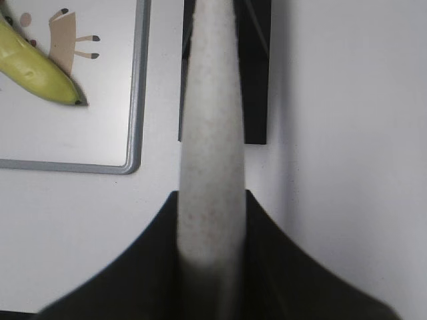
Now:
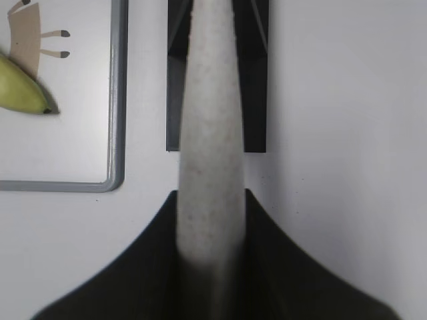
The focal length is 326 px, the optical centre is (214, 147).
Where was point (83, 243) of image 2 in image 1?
[102, 219]
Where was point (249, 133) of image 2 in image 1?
[250, 126]
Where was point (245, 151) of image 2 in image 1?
[246, 144]
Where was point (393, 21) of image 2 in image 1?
[382, 31]
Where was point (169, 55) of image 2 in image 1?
[183, 58]
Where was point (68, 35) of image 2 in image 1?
[98, 39]
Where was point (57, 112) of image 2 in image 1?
[86, 104]
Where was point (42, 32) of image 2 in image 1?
[77, 37]
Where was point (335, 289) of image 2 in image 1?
on the gripper
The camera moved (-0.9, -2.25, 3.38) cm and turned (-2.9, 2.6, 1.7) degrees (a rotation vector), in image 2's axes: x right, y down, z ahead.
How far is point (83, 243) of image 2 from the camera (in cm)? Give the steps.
Match in image 1: (102, 219)
Lens distortion: small
With the camera's turn undone = (102, 219) rotated by (2.9, -2.6, -1.7) degrees = (88, 206)
Shift in y = 206 - 243 = -37 px
Pixels from centre = 206 - 147 = 59 px
Depth = (focal length * move down - pixels from centre * move ahead) / shift = (326 * (-2.25) - 59 * 3.38) / (-37) = (-733.5 - 199.42) / (-37) = -932.92 / (-37) = 25.2 cm
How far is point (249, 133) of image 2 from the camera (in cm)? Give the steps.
Match in image 1: (250, 126)
Lens distortion: small
With the camera's turn undone = (250, 126) rotated by (2.9, -2.6, -1.7) degrees = (234, 109)
Shift in y = 109 - 133 = -24 px
Pixels from centre = 109 - 147 = -38 px
Depth = (focal length * move down - pixels from centre * move ahead) / shift = (326 * (-2.25) - (-38) * 3.38) / (-24) = (-733.5 - (-128.44)) / (-24) = -605.06 / (-24) = 25.2 cm
